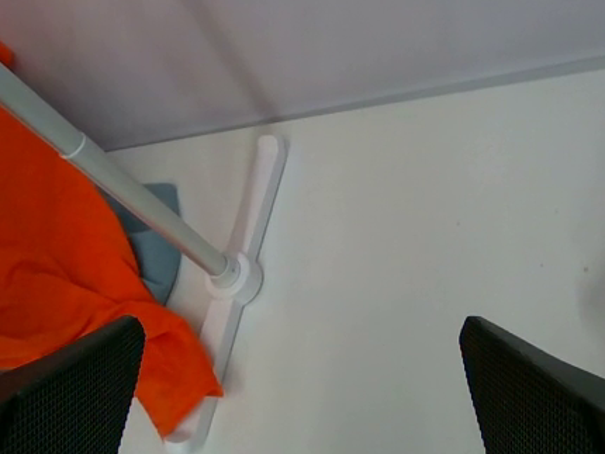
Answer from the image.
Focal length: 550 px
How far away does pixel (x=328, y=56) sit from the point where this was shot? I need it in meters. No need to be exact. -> I'd say 0.63 metres.
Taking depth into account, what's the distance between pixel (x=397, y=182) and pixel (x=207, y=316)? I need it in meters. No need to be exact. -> approx 0.25 metres
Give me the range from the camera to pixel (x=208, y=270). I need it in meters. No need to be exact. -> Roughly 0.56 metres.
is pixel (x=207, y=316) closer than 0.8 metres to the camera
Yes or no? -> yes
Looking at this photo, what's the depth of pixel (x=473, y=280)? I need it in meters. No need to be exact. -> Pixel (x=473, y=280) sits about 0.51 metres away.
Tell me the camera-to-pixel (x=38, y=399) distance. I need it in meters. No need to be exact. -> Estimated at 0.09 metres.
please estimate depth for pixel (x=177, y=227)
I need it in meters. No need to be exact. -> Approximately 0.50 metres.
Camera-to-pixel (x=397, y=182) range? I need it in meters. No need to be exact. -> Approximately 0.60 metres.
